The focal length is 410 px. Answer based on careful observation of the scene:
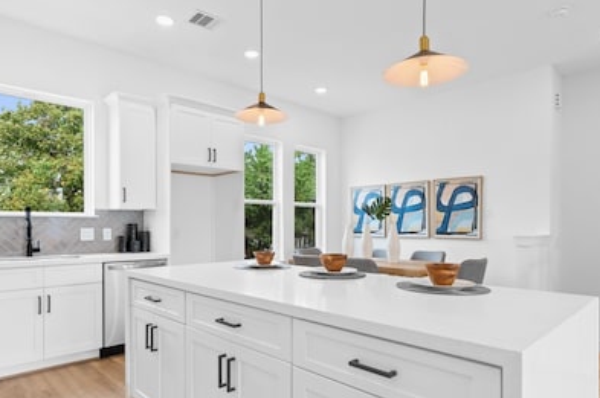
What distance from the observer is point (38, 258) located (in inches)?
133

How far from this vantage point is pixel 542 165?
467 cm

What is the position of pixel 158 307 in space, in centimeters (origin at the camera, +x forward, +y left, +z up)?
(215, 76, -58)

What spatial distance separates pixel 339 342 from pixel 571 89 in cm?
508

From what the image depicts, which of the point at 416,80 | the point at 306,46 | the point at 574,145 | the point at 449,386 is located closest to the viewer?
the point at 449,386

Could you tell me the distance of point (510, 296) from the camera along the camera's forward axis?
156 cm

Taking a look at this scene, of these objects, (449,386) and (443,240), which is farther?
(443,240)

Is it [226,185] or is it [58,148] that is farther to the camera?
[226,185]

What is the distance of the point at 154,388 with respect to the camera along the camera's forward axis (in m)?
2.17

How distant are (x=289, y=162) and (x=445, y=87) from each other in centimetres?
224

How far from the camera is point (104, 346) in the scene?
3.51 metres

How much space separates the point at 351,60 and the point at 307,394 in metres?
3.85

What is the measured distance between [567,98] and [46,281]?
5.73m

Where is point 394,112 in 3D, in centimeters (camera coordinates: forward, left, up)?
(612, -134, 123)

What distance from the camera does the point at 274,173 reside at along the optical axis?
590 cm

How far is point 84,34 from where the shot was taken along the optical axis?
3.83 m

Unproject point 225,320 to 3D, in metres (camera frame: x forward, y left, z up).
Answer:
(1.69, 0.32, -0.51)

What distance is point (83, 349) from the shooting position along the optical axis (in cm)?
337

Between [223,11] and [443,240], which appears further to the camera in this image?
[443,240]

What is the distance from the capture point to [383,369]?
1.14 m

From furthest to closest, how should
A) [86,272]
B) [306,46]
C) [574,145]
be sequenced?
[574,145]
[306,46]
[86,272]

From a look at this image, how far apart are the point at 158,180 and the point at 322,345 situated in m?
3.29

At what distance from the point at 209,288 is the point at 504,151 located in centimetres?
433
